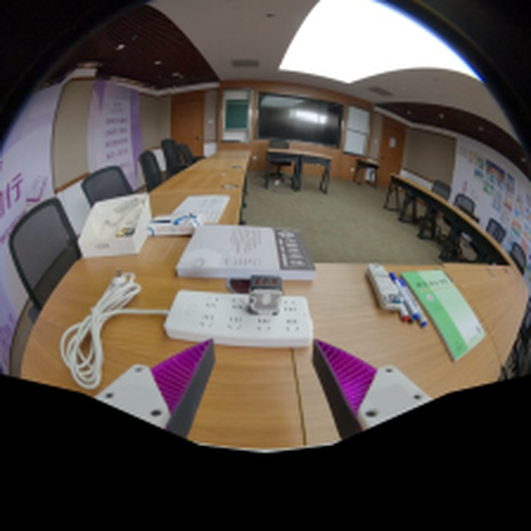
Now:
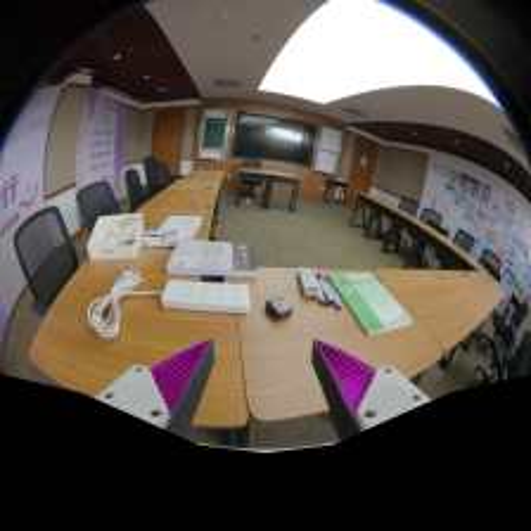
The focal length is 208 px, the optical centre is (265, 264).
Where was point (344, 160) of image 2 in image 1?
[373, 141]
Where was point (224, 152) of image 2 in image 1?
[248, 134]
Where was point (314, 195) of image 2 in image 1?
[344, 176]
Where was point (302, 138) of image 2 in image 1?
[328, 119]
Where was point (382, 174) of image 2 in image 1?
[412, 156]
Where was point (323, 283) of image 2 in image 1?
[401, 287]
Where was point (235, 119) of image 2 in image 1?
[258, 101]
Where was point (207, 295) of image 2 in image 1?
[242, 318]
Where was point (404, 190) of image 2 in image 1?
[434, 174]
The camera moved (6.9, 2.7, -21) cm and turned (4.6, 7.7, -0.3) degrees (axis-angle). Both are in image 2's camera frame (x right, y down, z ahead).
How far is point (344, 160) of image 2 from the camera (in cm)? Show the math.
Match in image 1: (373, 141)
Lens distortion: too large to triangulate
Depth by eye: about 564.3 cm
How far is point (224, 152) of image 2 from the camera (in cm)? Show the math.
Match in image 1: (248, 134)
Lens distortion: too large to triangulate
Depth by eye: about 488.6 cm
